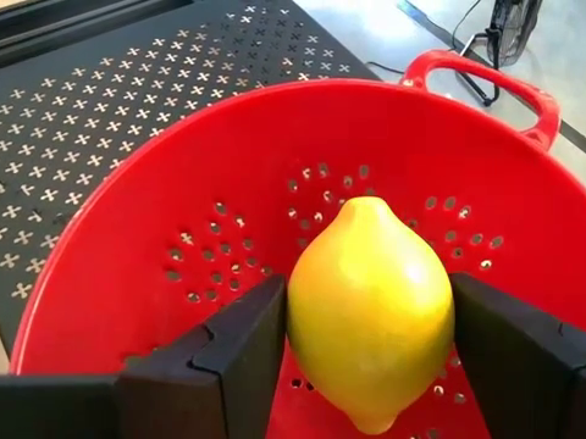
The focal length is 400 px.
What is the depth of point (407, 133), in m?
0.142
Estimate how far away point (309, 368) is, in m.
0.101
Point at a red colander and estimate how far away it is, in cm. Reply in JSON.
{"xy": [158, 244], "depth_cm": 12.4}
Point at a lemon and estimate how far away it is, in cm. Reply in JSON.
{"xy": [368, 311], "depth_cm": 9.2}
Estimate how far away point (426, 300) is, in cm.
9.4
